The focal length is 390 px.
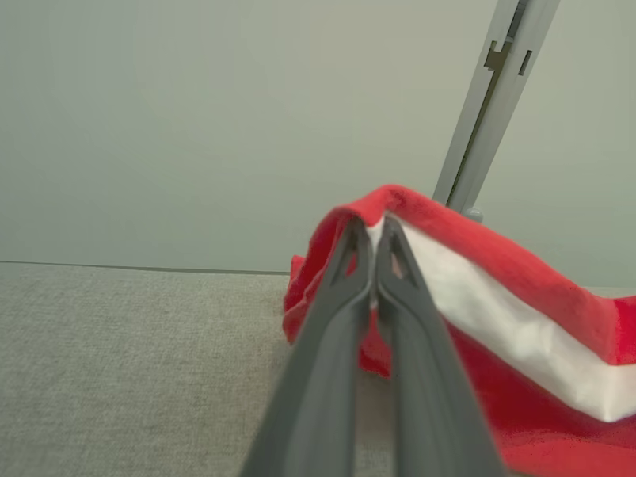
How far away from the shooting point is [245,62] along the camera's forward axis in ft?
1.584

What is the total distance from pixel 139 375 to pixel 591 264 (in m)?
0.814

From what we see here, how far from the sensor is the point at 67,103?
1.644 feet

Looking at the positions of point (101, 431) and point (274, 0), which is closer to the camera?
point (101, 431)

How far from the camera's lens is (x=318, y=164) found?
22.45 inches

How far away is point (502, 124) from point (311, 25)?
0.313 meters

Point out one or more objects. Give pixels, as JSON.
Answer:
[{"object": "red garment", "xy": [568, 309]}]

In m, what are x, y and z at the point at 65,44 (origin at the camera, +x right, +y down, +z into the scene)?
(-0.295, -0.227, 0.461)

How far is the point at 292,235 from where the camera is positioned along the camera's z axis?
64.4cm

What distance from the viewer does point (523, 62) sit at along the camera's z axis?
1.619 feet

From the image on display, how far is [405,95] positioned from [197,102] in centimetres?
27.8

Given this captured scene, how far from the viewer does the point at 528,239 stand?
67.0cm

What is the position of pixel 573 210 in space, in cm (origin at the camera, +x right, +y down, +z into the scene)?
(45.4, -4.9, 63.6)

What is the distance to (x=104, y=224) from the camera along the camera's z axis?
0.610 meters

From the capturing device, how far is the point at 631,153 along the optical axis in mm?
573

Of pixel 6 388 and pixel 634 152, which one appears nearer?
pixel 6 388

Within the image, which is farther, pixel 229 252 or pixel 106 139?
pixel 229 252

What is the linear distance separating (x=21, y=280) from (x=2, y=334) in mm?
43
